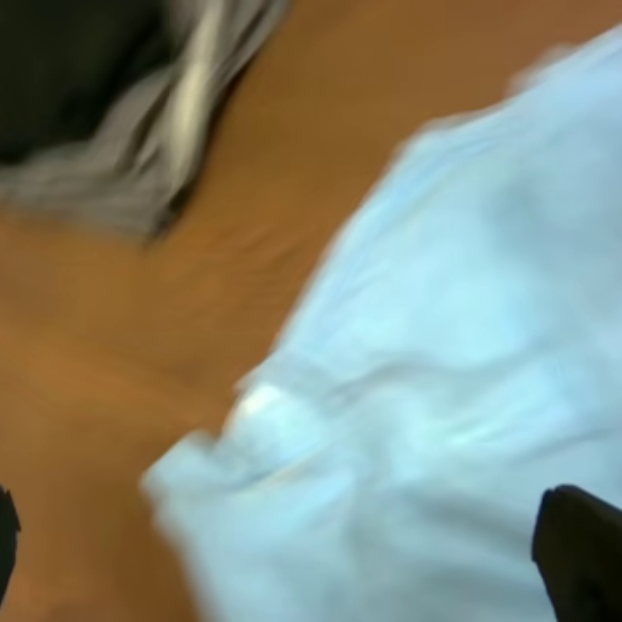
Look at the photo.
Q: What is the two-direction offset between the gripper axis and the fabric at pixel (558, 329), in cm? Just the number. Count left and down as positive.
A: [-14.8, 6.0]
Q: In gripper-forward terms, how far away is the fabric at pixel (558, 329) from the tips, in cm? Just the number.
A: 19.2
